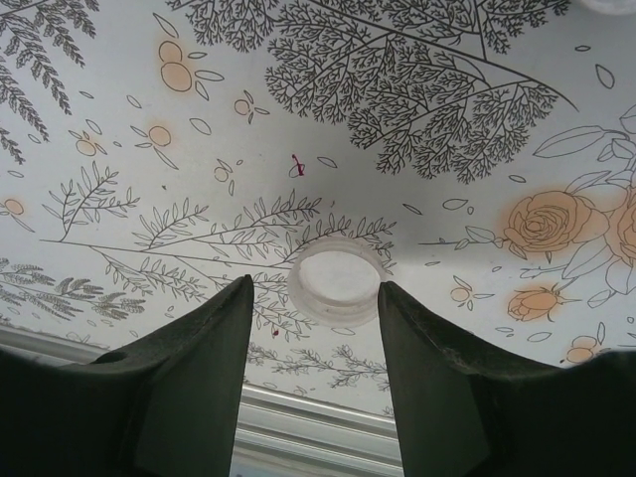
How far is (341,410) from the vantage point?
0.225 m

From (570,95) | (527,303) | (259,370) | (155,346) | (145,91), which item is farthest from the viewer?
(259,370)

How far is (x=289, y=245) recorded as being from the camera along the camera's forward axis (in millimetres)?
166

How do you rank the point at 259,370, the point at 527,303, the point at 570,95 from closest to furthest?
the point at 570,95 → the point at 527,303 → the point at 259,370

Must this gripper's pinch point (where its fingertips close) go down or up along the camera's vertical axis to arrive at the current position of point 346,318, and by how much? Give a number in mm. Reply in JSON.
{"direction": "down", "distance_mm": 19}

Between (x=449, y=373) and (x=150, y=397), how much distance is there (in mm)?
49

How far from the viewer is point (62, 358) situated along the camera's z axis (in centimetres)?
23.9

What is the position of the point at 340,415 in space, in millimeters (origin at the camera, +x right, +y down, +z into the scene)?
(12, 105, 227)

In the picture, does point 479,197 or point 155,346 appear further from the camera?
point 479,197

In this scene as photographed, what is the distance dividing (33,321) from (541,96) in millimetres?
273

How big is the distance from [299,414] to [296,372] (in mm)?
40

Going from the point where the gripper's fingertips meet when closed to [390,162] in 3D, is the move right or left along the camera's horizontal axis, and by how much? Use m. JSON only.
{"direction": "right", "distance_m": 0.027}

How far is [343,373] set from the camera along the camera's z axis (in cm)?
20.6

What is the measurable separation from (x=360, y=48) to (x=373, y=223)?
6.3 centimetres

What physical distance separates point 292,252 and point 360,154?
0.053m

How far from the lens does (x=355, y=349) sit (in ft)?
0.638

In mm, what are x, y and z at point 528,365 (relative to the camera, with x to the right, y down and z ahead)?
(38, 24, 72)

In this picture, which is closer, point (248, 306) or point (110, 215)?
point (248, 306)

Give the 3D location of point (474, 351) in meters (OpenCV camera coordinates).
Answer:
(0.032, 0.023, 0.080)

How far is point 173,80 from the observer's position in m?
0.135

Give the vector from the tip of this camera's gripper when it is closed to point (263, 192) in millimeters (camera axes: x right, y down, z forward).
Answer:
(-20, -37, 5)

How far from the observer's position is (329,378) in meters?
0.210

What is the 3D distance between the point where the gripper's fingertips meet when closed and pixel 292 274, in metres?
0.027

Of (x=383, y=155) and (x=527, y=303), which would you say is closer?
(x=383, y=155)

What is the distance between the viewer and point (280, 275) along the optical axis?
0.577 ft

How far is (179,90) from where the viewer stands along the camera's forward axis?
0.137 meters

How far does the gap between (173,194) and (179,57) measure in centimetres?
5.4
